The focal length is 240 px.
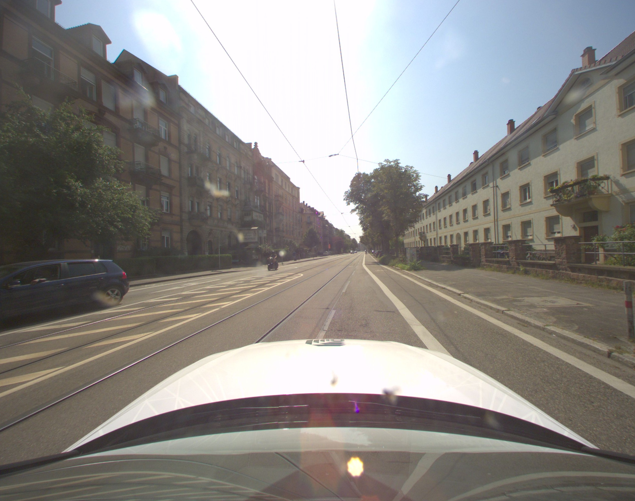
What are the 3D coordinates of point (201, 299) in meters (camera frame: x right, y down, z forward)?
(-4.12, 1.71, 8.10)

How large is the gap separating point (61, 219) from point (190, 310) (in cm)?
898

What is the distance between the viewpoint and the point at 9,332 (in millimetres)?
5017

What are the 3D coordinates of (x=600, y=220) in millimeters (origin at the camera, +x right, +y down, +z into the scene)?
(15683, -1573, 13396)

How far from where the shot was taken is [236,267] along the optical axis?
2541cm

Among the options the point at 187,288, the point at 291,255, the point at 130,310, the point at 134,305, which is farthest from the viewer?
the point at 291,255

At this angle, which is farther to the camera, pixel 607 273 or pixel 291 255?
pixel 291 255

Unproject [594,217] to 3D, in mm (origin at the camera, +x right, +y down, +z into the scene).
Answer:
(16704, -1945, 14575)

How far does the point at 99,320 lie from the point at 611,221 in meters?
22.4

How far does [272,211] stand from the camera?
49.7 metres

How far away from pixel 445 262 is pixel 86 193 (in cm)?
2444

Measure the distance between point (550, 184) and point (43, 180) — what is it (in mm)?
29921

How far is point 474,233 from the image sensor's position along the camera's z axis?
94.8 feet

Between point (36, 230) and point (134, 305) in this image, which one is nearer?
point (134, 305)

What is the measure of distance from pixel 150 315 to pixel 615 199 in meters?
21.4

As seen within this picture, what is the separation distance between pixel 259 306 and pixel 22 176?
1193 centimetres

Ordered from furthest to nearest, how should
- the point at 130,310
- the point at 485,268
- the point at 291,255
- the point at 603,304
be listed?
1. the point at 291,255
2. the point at 485,268
3. the point at 130,310
4. the point at 603,304

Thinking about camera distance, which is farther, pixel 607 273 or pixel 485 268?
pixel 485 268

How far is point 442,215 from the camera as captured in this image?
40700mm

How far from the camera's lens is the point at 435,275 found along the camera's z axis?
1281 cm

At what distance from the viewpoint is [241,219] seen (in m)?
36.7

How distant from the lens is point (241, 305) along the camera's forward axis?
6.96 metres

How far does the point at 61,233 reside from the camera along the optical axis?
1033 cm
